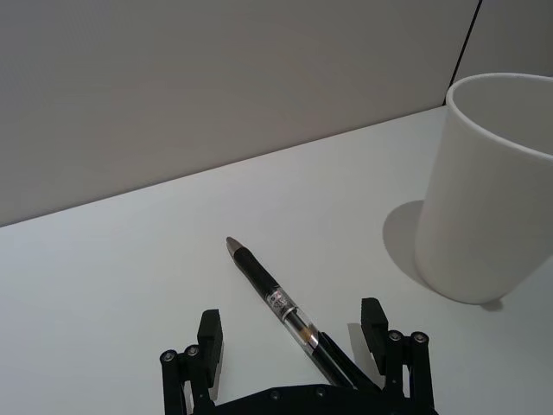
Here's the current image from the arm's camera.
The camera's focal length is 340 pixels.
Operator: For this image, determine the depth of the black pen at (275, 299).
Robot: 19.4 cm
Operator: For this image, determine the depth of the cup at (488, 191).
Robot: 14.8 cm
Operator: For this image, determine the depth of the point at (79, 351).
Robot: 17.7 cm
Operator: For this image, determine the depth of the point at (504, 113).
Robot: 18.6 cm
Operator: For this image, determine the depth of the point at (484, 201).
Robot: 15.2 cm
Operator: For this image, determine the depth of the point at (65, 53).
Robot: 19.6 cm
